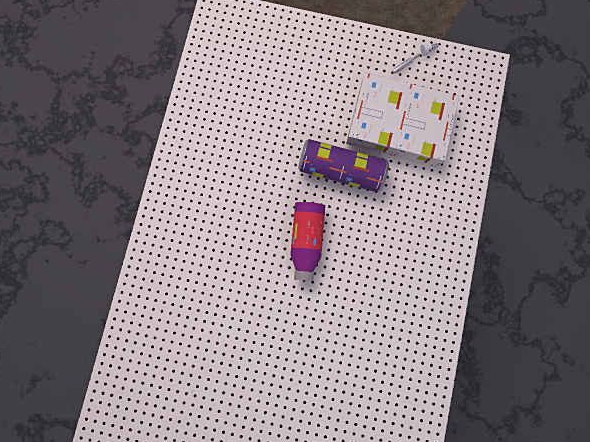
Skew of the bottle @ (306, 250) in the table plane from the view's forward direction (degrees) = 5
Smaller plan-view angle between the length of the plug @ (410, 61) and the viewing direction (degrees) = 55
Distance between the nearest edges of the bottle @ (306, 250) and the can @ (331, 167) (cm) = 4.2
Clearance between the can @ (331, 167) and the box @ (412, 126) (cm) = 1.7
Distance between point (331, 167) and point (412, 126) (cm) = 14.4
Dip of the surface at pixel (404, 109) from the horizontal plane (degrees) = 0
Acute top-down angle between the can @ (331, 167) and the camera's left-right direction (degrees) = 15
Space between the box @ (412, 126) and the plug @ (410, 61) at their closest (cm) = 2.9
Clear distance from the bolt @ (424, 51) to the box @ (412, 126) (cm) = 7.1
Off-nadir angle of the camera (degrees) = 6
